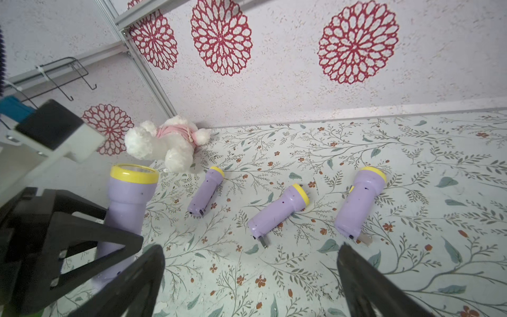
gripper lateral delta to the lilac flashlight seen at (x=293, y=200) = right by 7.5 centimeters
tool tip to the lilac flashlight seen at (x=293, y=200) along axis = 19.6 centimeters
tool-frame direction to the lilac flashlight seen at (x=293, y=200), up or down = down
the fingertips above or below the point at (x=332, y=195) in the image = below
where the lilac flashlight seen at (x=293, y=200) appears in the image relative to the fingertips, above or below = above
